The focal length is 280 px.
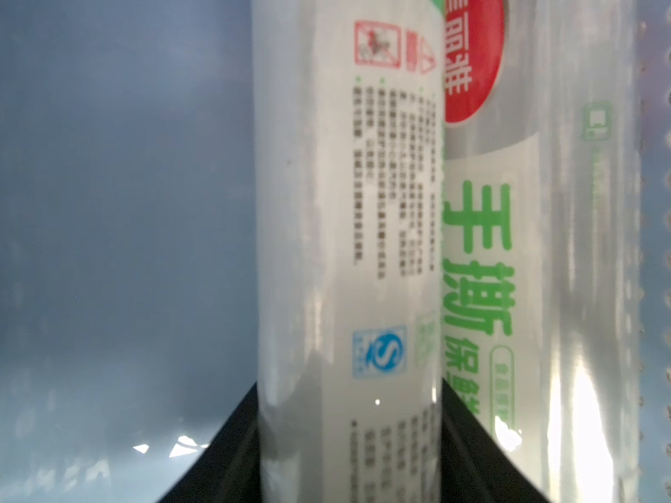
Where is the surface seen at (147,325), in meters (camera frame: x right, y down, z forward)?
(-0.061, 0.023, 0.098)

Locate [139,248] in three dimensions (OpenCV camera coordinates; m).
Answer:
(-0.063, -0.001, 0.094)

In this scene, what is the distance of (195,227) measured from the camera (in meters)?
0.098

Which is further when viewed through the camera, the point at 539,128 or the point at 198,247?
the point at 198,247

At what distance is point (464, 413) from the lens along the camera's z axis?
6.4cm

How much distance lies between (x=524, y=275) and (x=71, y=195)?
13.6 cm

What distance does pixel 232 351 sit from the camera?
107 mm

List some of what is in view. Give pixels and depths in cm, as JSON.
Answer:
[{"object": "basket floor", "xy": [107, 217], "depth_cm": 9.1}]

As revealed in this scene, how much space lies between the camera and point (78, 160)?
3.45 inches

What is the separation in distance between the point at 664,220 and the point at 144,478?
0.666ft

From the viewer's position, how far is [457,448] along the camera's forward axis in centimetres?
5.6

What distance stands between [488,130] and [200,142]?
91mm

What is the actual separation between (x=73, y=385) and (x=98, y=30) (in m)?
0.101

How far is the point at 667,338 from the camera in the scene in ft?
0.328

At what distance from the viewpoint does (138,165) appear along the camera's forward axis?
0.301 feet

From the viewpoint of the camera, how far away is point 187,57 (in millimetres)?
92

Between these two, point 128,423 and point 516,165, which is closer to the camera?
point 516,165
